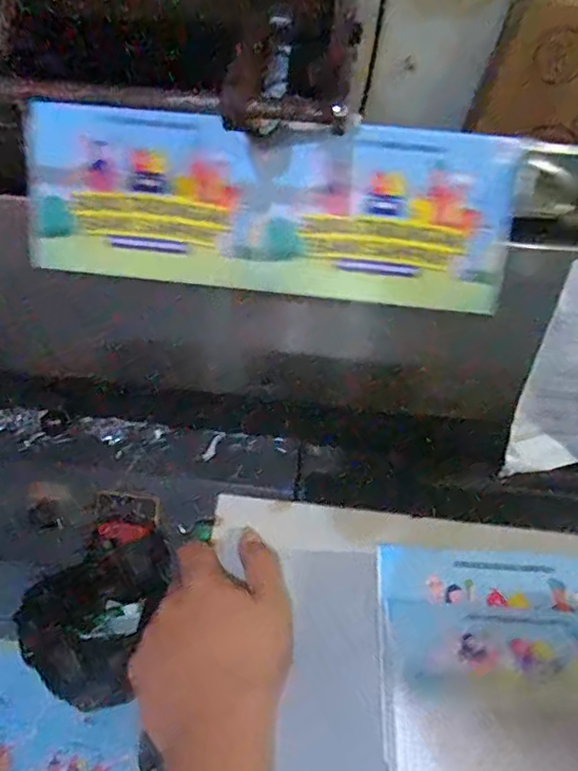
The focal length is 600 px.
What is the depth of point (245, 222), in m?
0.389
